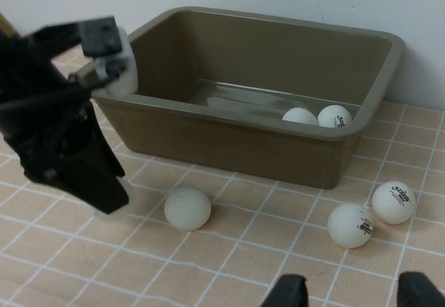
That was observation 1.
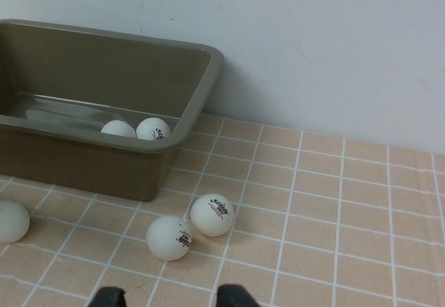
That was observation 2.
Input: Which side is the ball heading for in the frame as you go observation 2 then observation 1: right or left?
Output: right
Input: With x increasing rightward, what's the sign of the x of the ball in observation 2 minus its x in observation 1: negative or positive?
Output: negative
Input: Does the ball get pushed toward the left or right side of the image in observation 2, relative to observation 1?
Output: left
